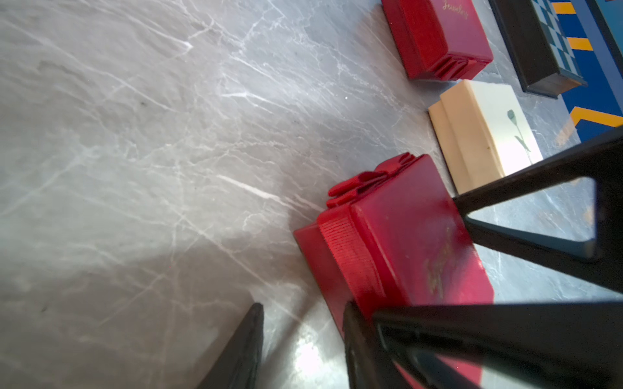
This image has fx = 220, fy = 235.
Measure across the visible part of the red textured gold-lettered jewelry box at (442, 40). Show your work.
Physical span ≈ 8.7 cm
Edges: (394, 40), (487, 40)
Span in pixels = 487 - 394 = 93 px
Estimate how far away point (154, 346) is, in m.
0.081
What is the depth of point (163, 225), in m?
0.091
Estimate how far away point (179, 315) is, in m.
0.087
